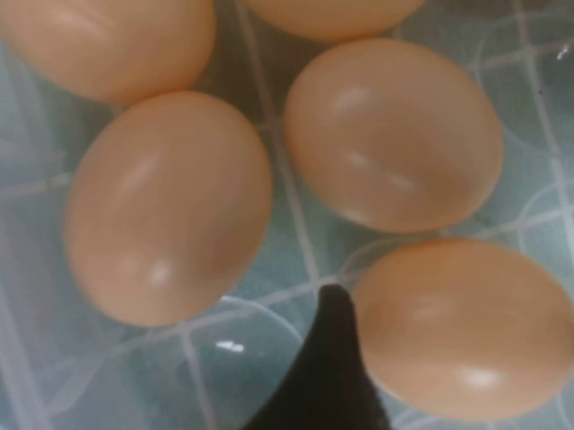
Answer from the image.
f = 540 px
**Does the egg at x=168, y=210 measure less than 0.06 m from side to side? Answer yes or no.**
yes

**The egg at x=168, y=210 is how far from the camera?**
approximately 0.107 m

